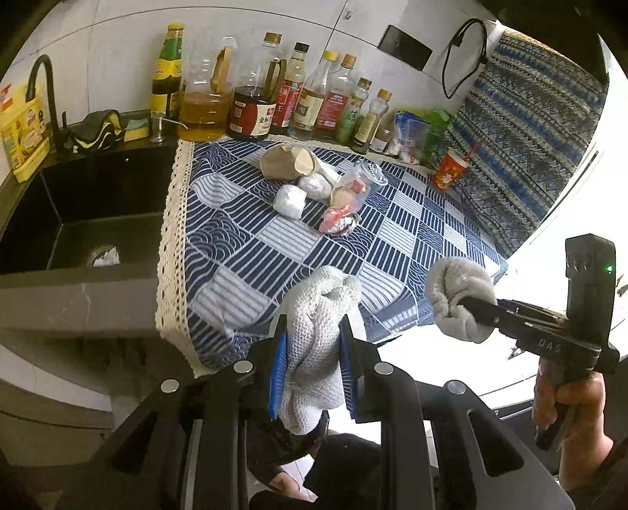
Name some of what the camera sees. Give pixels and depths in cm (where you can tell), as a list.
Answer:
- crumpled brown paper cup (289, 161): 36.6 cm
- white knitted cloth (318, 314): 10.3 cm
- blue-and-white patterned cloth (251, 259): 30.5 cm
- squashed clear plastic cup (359, 184)
- red-and-white wrapper (340, 220): 35.4 cm
- red paper cup (450, 171): 63.7 cm

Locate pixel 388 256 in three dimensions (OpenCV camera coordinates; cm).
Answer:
(12.5, -0.9, 39.9)

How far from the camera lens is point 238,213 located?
1.136 ft

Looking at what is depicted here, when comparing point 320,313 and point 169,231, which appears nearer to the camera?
point 320,313

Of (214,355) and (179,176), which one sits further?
(179,176)

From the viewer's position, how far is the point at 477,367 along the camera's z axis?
1.365 meters

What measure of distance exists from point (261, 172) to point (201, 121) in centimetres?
18.2

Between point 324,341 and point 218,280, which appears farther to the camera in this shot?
point 218,280

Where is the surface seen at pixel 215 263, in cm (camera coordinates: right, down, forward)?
(-12.2, 0.2, 27.9)

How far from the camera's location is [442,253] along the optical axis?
1.537 ft

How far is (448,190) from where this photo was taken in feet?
2.391

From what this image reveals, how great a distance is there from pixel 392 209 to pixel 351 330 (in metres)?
0.451

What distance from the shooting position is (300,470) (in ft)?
2.467

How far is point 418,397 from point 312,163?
0.393m

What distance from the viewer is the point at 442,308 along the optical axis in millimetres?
183

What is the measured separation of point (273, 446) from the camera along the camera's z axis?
476 mm

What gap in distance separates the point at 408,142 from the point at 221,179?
0.594 metres

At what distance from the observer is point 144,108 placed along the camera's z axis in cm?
39.2
